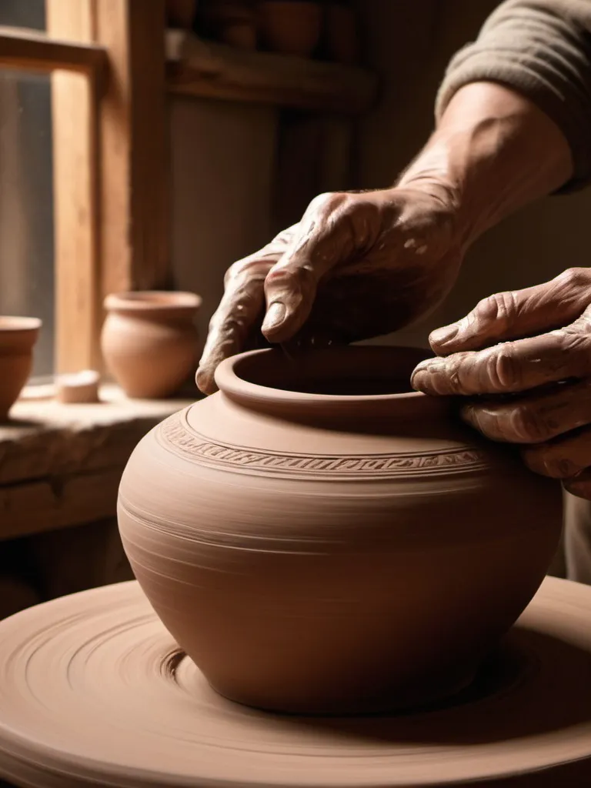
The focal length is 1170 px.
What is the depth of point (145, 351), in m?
2.824
